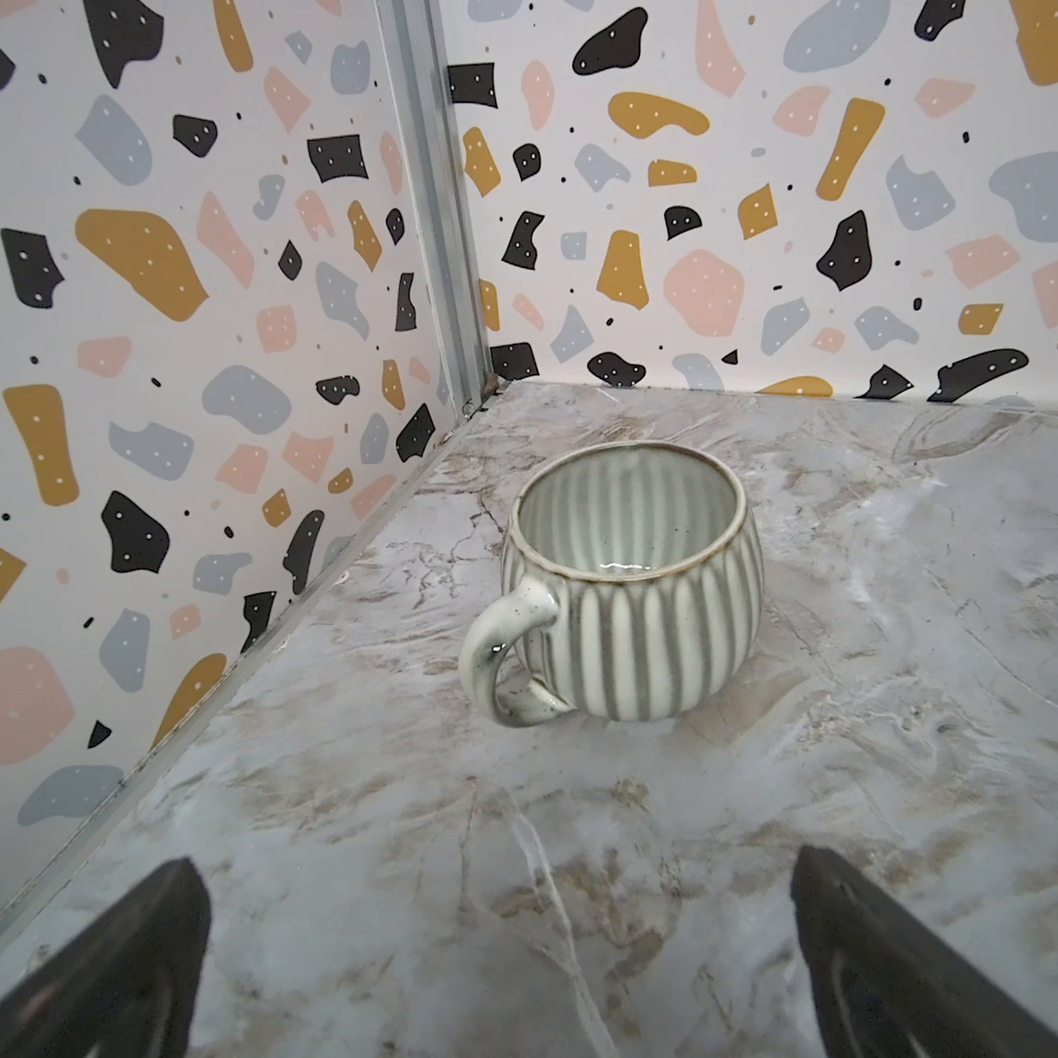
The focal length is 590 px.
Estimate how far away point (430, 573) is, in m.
0.33
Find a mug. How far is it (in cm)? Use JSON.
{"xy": [662, 512], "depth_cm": 25.4}
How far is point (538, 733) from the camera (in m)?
0.24
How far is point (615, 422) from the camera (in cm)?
42.9
